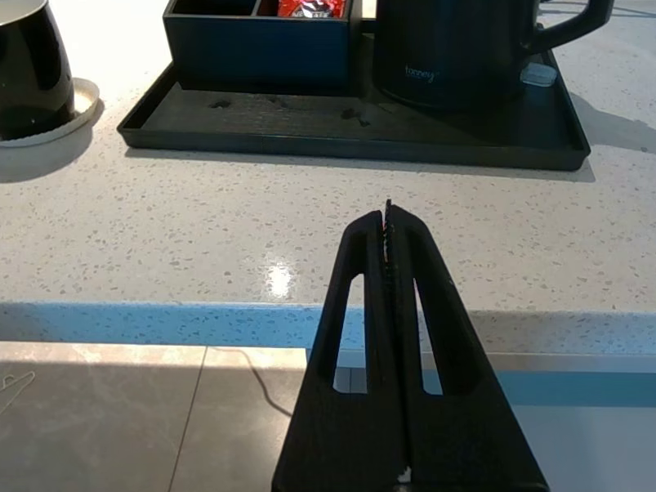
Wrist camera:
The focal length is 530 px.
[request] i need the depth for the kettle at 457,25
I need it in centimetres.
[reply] Roughly 39.1 centimetres.
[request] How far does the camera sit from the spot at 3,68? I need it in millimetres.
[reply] 386 millimetres, roughly.
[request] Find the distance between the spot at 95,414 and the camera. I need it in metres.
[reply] About 1.199 metres.
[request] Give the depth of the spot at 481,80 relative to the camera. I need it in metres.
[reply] Estimated at 0.418 metres.
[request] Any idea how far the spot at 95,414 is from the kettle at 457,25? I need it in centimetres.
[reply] I get 115.5 centimetres.
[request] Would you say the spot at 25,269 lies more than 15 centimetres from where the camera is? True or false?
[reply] true
